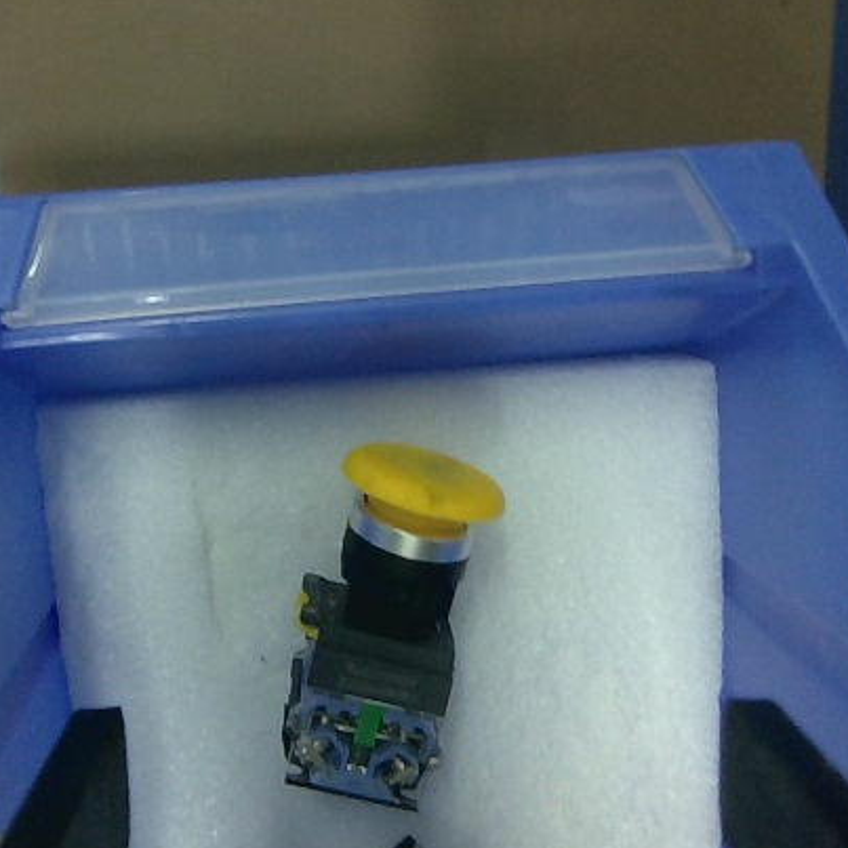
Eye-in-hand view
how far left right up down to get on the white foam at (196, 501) Move the gripper 0.05 meters to the left and 0.02 meters up.
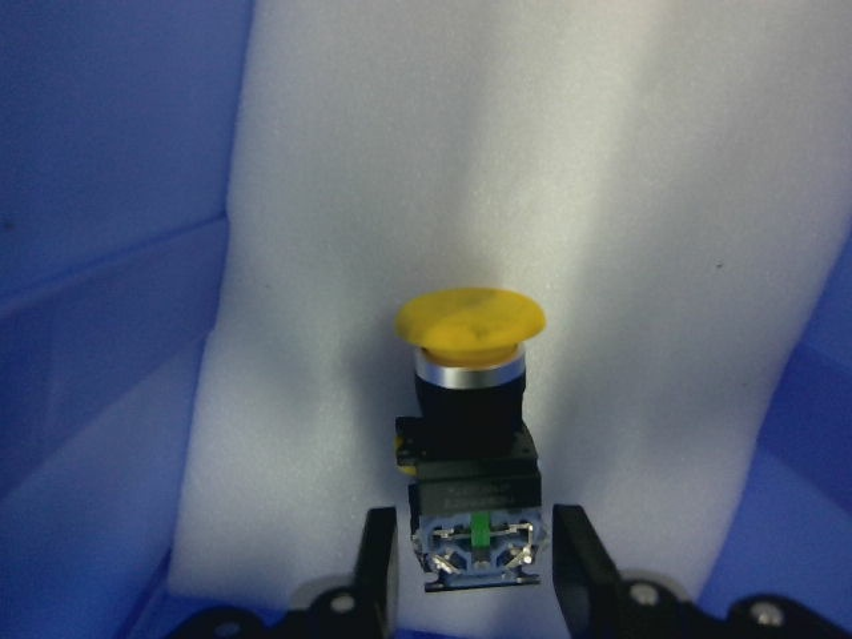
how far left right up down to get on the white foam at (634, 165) Move the gripper 0.05 meters to the right and 0.10 meters up.
